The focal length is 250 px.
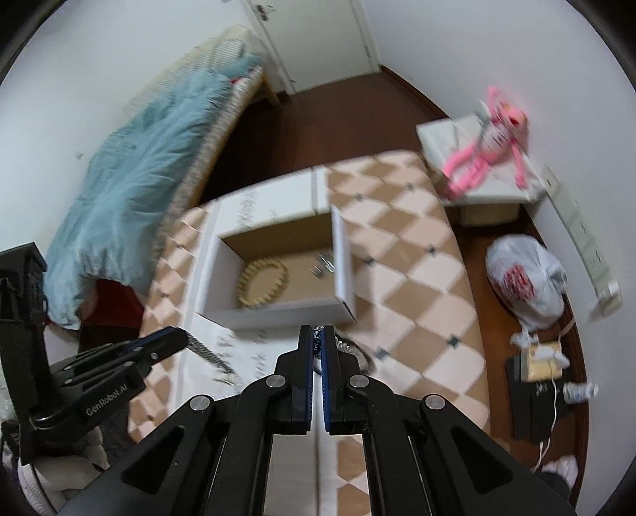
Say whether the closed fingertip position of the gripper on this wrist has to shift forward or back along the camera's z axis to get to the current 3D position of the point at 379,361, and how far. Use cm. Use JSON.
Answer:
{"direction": "forward", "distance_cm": 11.9}

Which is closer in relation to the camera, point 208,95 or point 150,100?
point 208,95

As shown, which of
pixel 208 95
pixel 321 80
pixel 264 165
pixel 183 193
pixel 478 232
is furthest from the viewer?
pixel 321 80

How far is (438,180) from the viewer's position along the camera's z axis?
0.458 m

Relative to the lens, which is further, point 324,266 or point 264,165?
point 264,165

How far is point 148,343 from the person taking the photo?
14.6 cm

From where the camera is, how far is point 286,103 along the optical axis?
6.035ft

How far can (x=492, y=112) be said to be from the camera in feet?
1.599

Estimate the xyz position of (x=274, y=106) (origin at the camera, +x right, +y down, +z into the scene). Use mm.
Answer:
(-386, -1521, 1889)

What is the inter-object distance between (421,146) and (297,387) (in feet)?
4.183

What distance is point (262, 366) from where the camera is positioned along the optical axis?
28.9 centimetres

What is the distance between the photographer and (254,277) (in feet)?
1.178

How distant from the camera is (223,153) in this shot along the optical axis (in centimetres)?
165.3

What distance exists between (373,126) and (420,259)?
4.177ft

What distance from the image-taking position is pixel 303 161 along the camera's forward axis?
123.7 centimetres

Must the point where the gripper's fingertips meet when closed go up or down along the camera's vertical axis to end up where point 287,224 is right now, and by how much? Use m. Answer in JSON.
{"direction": "up", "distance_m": 0.094}

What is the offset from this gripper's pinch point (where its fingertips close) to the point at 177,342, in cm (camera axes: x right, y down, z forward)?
(-11.2, 2.2, 3.9)

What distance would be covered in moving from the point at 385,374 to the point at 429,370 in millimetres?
48

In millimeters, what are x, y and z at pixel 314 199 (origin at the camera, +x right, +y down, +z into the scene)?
(-3, -120, 404)

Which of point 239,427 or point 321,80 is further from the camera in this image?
point 321,80

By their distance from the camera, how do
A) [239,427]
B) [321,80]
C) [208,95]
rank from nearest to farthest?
[239,427] → [208,95] → [321,80]

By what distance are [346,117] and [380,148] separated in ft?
1.585

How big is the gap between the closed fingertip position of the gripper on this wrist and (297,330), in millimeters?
177

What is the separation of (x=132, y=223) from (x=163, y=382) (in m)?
0.377

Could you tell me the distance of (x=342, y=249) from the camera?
260 millimetres

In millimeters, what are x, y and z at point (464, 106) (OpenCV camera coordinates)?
(660, -728, 761)

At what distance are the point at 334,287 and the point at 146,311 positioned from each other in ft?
1.304
